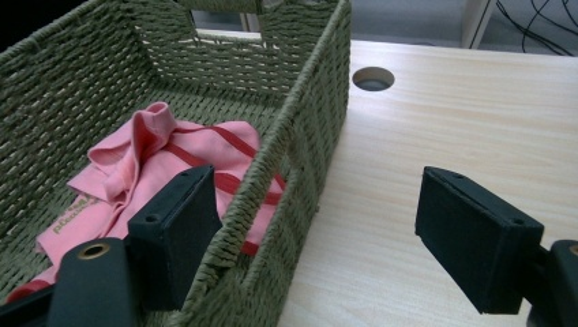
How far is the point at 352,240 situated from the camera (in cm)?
23.4

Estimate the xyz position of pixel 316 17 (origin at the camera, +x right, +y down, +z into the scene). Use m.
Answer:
(0.025, -0.128, 0.259)

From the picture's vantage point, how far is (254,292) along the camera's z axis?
0.158 m

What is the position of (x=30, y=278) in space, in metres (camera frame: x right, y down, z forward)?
(-0.209, 0.093, 0.239)

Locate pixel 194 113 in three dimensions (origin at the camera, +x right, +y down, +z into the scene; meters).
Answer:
(-0.108, -0.057, 0.341)

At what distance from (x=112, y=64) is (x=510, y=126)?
1.384 feet

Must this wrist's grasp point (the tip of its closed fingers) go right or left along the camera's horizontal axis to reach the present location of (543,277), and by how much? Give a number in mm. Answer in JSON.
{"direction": "right", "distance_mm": 44}

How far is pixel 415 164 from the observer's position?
272mm

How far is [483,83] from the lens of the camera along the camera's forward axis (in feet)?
1.086

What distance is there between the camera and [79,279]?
5.4cm

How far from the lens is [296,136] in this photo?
0.566 ft

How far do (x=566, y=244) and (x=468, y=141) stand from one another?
25.2cm

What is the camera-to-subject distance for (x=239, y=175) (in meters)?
0.247

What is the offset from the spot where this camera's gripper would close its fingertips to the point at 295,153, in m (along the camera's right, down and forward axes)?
(-0.005, -0.013, 0.067)

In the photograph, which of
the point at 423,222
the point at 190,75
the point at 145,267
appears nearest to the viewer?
the point at 145,267

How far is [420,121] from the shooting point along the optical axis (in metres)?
0.305

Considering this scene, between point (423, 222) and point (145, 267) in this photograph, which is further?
point (423, 222)

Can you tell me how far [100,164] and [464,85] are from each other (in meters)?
0.381

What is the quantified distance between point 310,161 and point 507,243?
15.0cm

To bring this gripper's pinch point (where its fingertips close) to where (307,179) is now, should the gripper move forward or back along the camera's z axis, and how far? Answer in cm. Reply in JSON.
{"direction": "forward", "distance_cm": 9.9}

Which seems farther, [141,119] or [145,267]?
[141,119]

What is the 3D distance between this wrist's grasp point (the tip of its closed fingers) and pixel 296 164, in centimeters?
7.4

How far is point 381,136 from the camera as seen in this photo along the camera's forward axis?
297mm

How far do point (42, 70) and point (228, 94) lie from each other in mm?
175

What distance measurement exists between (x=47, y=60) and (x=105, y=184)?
0.153 meters

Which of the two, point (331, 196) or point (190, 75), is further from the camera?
point (190, 75)

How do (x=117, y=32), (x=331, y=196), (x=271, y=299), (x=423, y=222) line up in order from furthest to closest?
(x=117, y=32), (x=331, y=196), (x=271, y=299), (x=423, y=222)
